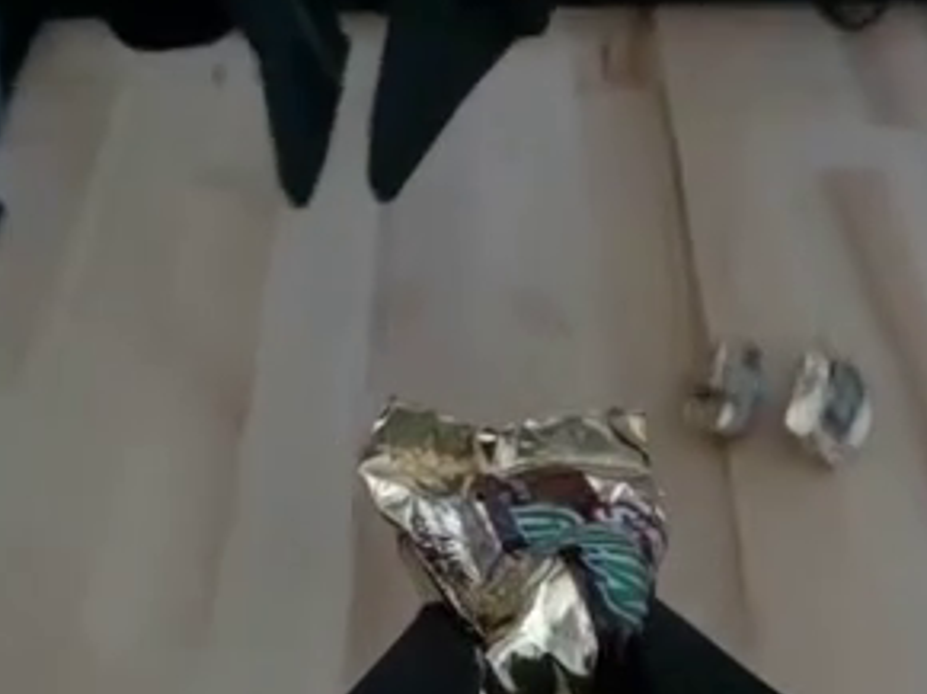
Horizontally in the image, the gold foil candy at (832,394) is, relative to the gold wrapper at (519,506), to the right.
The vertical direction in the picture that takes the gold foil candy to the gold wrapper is down.
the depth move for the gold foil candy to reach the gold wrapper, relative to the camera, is closer
